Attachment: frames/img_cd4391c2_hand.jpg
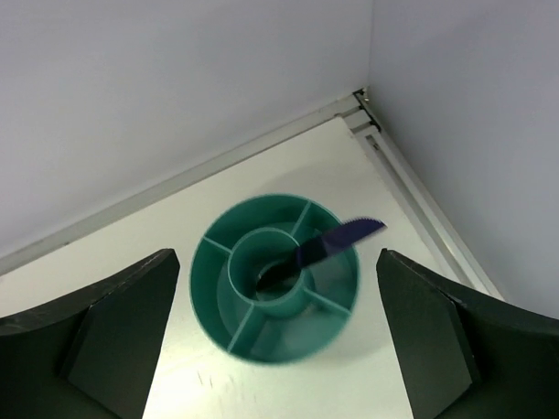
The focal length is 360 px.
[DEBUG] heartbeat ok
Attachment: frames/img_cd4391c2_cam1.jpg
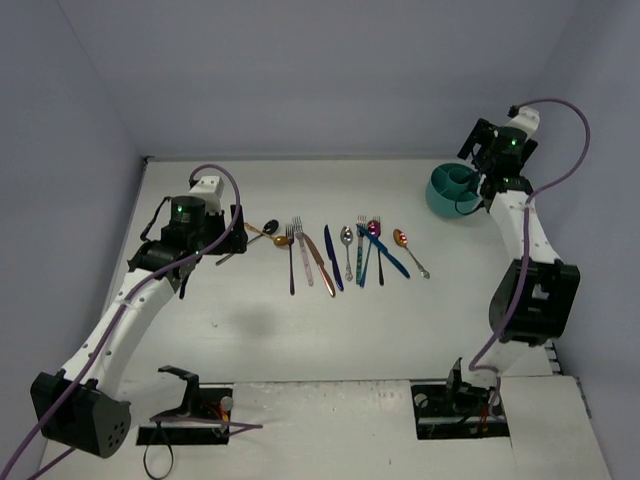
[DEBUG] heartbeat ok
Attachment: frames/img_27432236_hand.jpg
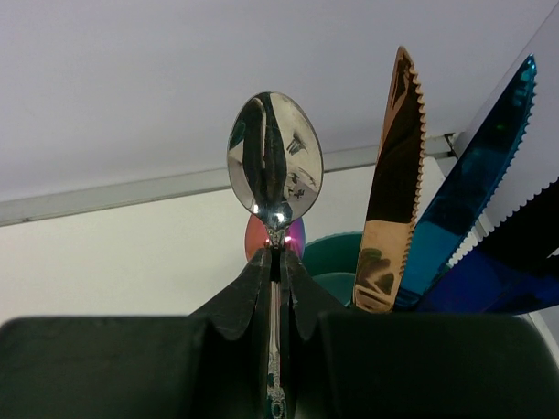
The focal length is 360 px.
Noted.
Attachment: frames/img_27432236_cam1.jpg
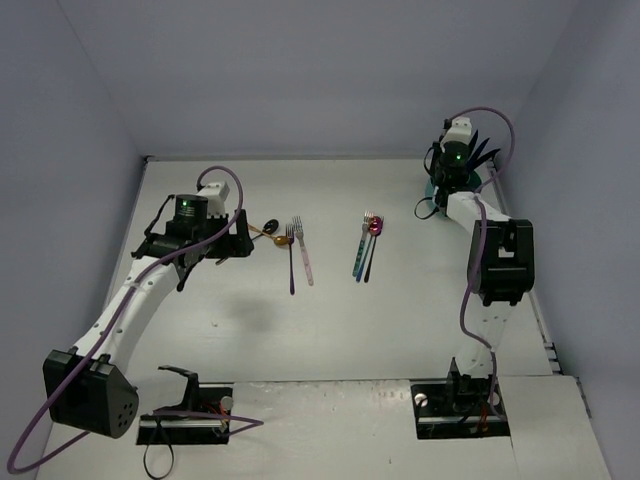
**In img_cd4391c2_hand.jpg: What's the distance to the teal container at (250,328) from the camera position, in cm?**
31.7 centimeters

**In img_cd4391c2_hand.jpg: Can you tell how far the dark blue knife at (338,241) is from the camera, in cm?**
22.5 centimeters

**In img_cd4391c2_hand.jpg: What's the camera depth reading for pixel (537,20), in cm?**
21.2 centimeters

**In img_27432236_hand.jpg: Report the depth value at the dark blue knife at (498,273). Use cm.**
13.8 centimeters

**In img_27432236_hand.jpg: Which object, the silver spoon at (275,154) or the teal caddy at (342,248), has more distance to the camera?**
the teal caddy

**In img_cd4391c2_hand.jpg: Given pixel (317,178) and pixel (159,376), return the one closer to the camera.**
pixel (159,376)

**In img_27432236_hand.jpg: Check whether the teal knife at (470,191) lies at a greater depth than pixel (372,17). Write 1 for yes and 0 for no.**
0

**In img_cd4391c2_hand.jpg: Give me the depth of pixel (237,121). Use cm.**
44.9 centimeters

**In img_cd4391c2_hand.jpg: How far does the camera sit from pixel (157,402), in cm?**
36.9 centimeters

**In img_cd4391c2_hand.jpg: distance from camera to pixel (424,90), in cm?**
36.1 centimeters

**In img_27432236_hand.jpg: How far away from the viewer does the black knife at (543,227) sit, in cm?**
12.3 centimeters

